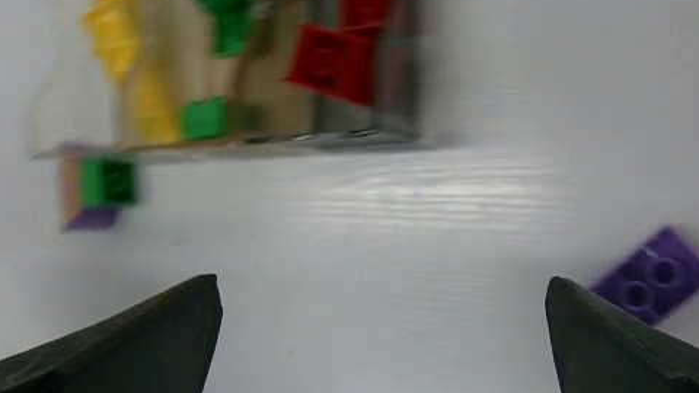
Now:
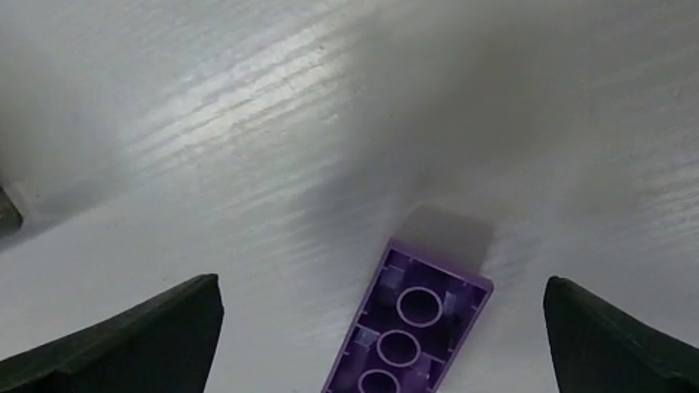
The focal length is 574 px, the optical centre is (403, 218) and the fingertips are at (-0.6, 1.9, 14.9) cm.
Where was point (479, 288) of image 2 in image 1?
out of view
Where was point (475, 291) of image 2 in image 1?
[698, 277]
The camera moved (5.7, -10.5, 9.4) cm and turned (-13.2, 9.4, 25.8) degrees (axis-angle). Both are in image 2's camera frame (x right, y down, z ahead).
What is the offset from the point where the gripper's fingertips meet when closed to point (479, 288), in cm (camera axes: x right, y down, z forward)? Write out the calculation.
Match in image 1: out of view, so can't triangulate
Depth ~ 15.8 cm
Right of the camera = (x - centre x) * depth / focal length = (479 - 403) * 15.8 / 574 = 2.1 cm
Down from the camera = (y - centre y) * depth / focal length = (288 - 218) * 15.8 / 574 = 1.9 cm
Offset = (right, down, depth) - fingertips = (2.1, 1.9, 15.8) - (-0.6, 1.9, 14.9) = (2.7, 0.0, 0.9) cm
Between the fingers? maybe
